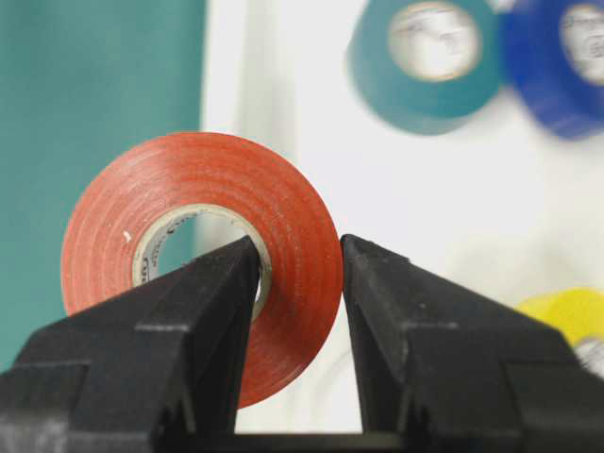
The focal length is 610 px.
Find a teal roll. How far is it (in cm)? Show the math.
Location: (425, 65)
Edge pixels: (349, 67), (499, 67)
Span in pixels = 499 - 349 = 150 px
True span ≈ 7.1 cm
Distance = focal length * true span / span in pixels = 610 * 7.1 / 150 = 28.9 cm
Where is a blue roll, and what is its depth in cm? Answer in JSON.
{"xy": [552, 40], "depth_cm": 27.8}
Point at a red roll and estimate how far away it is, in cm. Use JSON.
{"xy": [192, 169], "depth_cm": 14.2}
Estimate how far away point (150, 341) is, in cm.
8.6
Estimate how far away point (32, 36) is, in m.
0.254
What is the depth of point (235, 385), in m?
0.129
